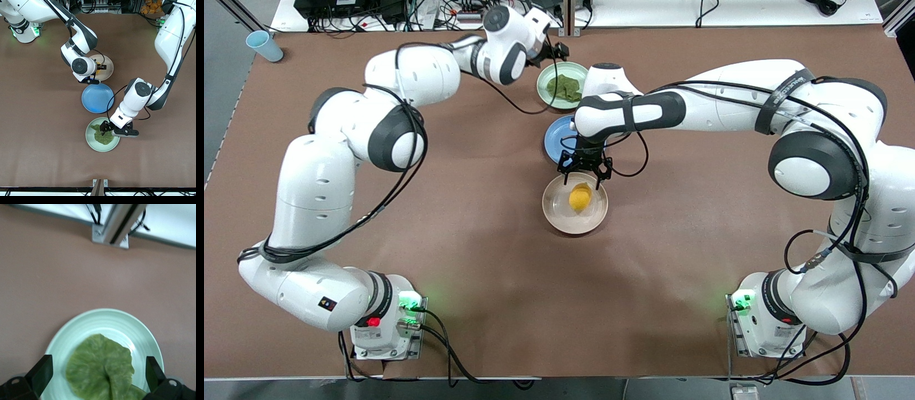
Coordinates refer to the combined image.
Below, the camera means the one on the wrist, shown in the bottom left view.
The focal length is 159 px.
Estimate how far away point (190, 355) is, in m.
0.33
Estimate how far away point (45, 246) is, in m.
0.28
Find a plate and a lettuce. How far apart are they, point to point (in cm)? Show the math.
Plate: pixel (100, 320), depth ≈ 27.1 cm
Lettuce: pixel (100, 367), depth ≈ 24.9 cm
Gap across the image ≈ 7.2 cm
Depth gap = 27.1 − 24.9 = 2.2 cm
Distance = √(gap across the image² + depth gap²) = √(7.2² + 2.2²) = 7.5 cm
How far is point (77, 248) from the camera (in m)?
0.30
